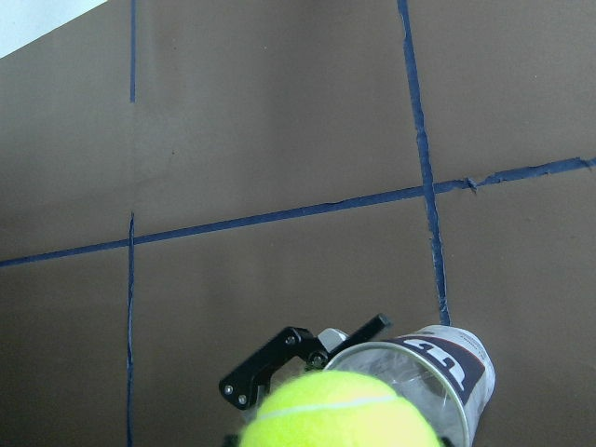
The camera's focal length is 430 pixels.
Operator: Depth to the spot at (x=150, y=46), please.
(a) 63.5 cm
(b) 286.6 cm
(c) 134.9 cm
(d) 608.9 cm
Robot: (a)
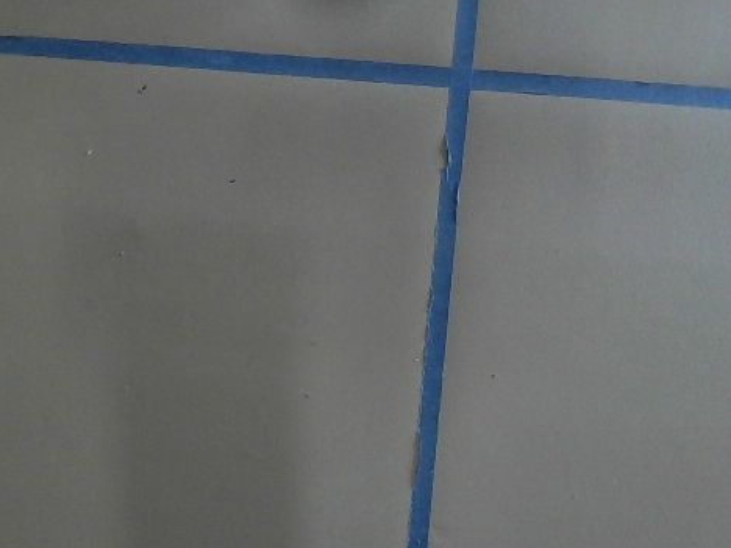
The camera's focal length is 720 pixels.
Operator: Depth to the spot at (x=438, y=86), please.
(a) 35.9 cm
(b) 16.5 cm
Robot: (a)
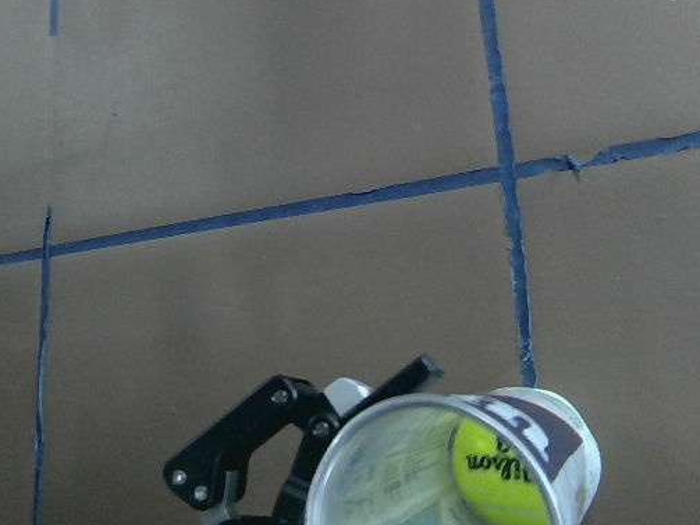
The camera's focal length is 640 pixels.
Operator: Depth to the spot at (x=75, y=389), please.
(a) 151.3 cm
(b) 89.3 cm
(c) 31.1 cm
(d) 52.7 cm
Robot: (d)
